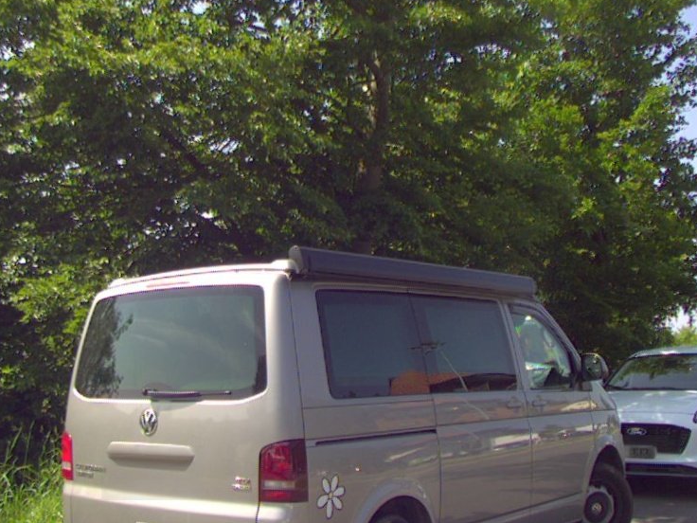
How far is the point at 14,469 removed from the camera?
713 centimetres

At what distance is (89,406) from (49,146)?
6.23m

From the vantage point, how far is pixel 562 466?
6.61 m

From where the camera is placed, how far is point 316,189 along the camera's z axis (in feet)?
32.8

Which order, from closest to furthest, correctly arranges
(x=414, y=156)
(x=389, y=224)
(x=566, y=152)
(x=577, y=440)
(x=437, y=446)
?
1. (x=437, y=446)
2. (x=577, y=440)
3. (x=389, y=224)
4. (x=414, y=156)
5. (x=566, y=152)

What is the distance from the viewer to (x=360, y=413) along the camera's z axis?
471cm

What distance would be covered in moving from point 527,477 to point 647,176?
12.1 metres

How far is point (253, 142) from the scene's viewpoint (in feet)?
31.6

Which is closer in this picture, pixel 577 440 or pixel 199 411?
pixel 199 411

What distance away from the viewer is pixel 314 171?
1105 cm

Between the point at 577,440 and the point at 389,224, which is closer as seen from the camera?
the point at 577,440

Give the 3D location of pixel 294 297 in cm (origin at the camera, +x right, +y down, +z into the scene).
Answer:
(-27, 17, 464)

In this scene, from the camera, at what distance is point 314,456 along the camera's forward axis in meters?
4.46

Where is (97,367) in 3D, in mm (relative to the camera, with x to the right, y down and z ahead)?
(-1422, 570, 5157)

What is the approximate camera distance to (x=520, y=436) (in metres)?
6.08

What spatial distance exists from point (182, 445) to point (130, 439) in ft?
1.17

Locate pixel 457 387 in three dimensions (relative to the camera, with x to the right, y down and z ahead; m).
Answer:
(0.62, 0.71, 5.56)

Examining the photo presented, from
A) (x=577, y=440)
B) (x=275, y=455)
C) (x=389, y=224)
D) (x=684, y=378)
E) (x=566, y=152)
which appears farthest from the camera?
(x=566, y=152)

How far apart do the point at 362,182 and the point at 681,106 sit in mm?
8994

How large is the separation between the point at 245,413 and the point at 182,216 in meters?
5.65

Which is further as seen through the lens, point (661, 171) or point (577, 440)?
point (661, 171)

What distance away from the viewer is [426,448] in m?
5.18

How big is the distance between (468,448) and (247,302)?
1.74 metres
